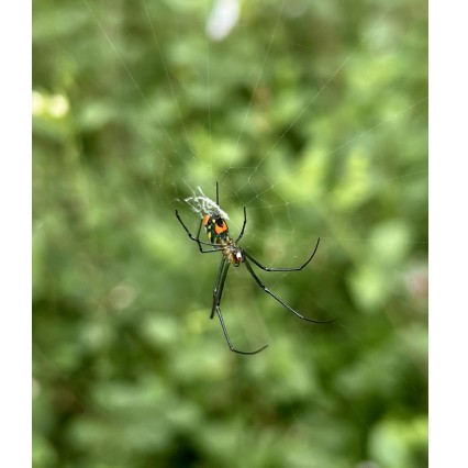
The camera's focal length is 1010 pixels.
Is the spider's width under 0.8 cm? Answer yes or no.
Answer:
no
